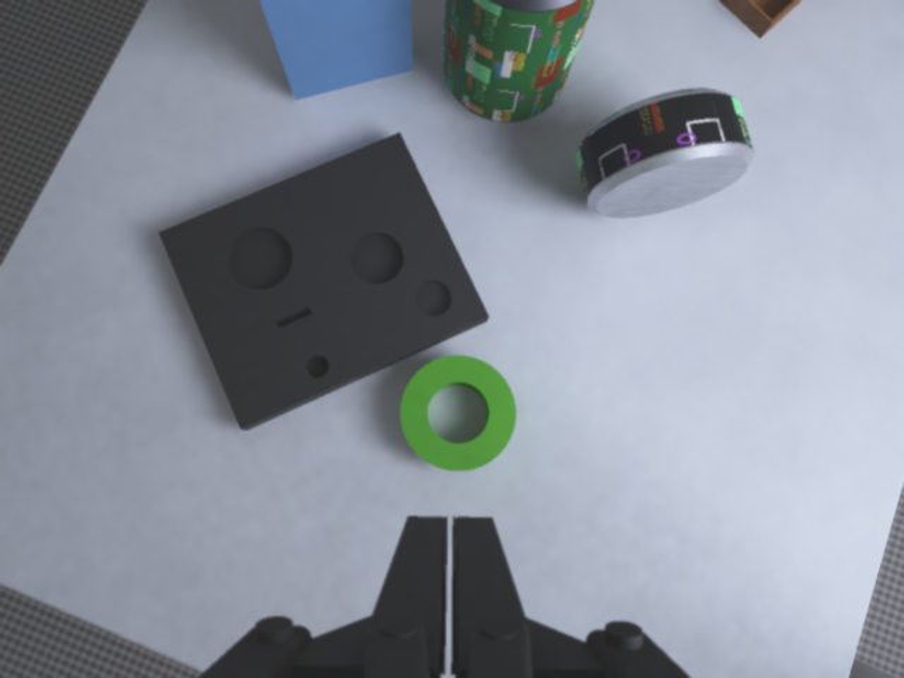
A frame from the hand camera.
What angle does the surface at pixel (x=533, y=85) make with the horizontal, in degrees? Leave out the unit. 90
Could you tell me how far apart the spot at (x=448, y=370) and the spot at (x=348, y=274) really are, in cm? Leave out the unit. 8
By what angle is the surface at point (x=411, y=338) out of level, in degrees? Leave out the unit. 0
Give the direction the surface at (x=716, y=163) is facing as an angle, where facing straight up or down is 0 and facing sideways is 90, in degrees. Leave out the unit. 90
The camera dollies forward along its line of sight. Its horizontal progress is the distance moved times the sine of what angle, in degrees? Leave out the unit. 10
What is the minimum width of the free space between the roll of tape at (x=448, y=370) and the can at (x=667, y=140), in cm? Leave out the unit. 10
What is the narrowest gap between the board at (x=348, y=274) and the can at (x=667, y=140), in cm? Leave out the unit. 7
